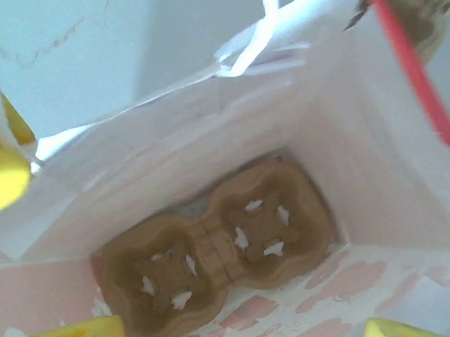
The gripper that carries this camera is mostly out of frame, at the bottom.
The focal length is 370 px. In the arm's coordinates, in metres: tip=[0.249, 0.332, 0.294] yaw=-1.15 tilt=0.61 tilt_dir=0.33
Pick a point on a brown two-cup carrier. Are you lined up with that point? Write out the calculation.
Brown two-cup carrier: at (215, 251)
Going straight down, the gripper lands at: (227, 277)
Error right in the image: about -0.011 m
Error up in the image: about 0.024 m
Image right, in the arm's axes = (cos(yaw), sin(yaw)) = (cos(-1.15), sin(-1.15)) = (0.408, -0.913)
Image up, in the arm's axes = (-sin(yaw), cos(yaw)) = (0.913, 0.408)
Move = error right * image right + error up * image up = -0.011 * (0.408, -0.913) + 0.024 * (0.913, 0.408) = (0.017, 0.020) m
New position = tip + move = (0.249, 0.332) + (0.017, 0.020) = (0.266, 0.352) m
Length of the move = sqrt(0.017^2 + 0.020^2) = 0.026 m
Lined up (within 0.02 m)? 0.026 >= 0.02, so no
